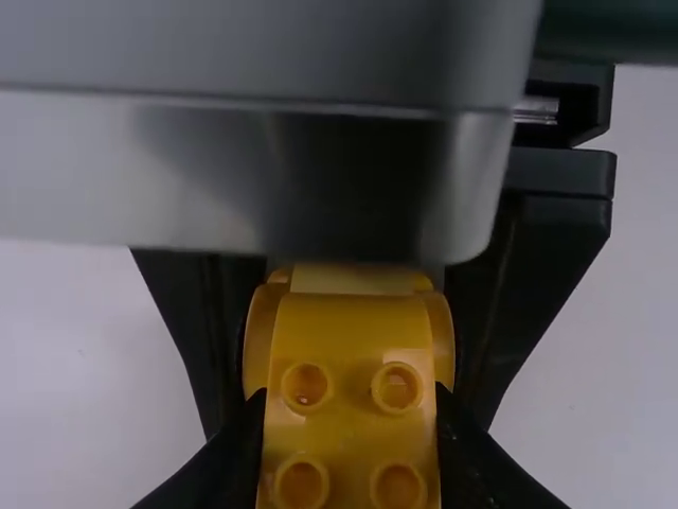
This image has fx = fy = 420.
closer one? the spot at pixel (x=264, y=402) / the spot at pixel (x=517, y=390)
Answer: The spot at pixel (x=264, y=402)
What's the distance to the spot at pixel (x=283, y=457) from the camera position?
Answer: About 7.1 cm
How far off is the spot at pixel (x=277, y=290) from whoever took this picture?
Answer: About 10.0 cm
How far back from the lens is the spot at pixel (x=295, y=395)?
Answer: About 7.5 cm
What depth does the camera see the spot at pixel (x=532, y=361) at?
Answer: About 13.5 cm
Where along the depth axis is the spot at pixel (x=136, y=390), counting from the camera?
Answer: About 12.7 cm
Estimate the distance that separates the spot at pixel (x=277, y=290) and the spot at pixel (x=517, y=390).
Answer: About 8.5 cm
